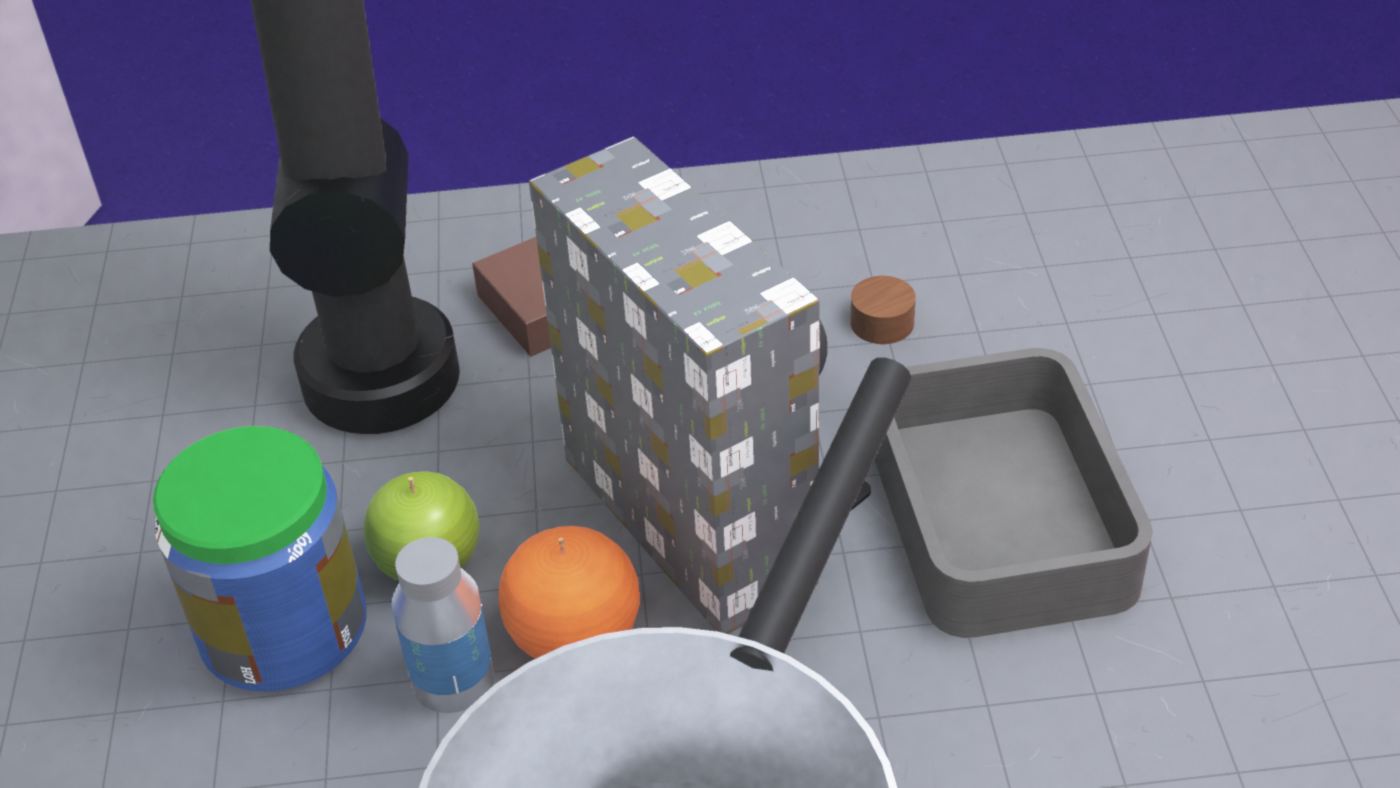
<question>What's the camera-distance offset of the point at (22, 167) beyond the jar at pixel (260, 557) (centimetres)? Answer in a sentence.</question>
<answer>The range offset of the point at (22, 167) beyond the jar at pixel (260, 557) is 174.2 centimetres.</answer>
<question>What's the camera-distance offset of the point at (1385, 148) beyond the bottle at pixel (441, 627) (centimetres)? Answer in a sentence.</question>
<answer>The range offset of the point at (1385, 148) beyond the bottle at pixel (441, 627) is 35.1 centimetres.</answer>
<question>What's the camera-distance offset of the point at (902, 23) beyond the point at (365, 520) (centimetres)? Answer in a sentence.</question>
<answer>The range offset of the point at (902, 23) beyond the point at (365, 520) is 213.2 centimetres.</answer>
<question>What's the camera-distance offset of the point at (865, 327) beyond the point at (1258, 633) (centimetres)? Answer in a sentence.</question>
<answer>The range offset of the point at (865, 327) beyond the point at (1258, 633) is 16.7 centimetres.</answer>
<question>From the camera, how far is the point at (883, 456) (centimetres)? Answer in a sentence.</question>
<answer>Relative to the camera, the point at (883, 456) sits at a depth of 100.3 centimetres.</answer>
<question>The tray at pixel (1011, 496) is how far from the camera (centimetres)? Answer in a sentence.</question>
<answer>The z-distance from the camera to the tray at pixel (1011, 496) is 100.3 centimetres.</answer>
